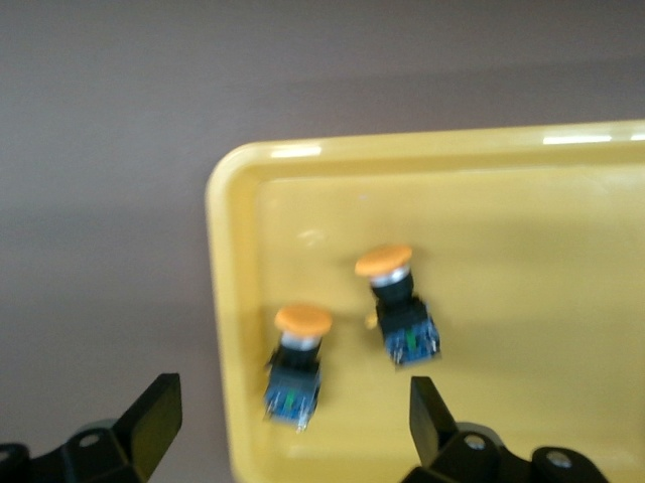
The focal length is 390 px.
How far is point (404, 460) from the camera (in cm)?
30.2
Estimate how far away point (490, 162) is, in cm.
25.6
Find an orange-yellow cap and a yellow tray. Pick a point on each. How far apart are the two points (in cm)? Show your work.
Orange-yellow cap: pixel (303, 321), depth ~ 27.2 cm
Yellow tray: pixel (520, 220), depth ~ 26.6 cm
Difference across the image ~ 16.4 cm
Depth difference = 27.2 - 26.6 = 0.6 cm
Total distance = sqrt(difference across the image**2 + depth difference**2) = sqrt(16.4**2 + 0.6**2) = 16.4 cm
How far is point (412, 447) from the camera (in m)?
0.301
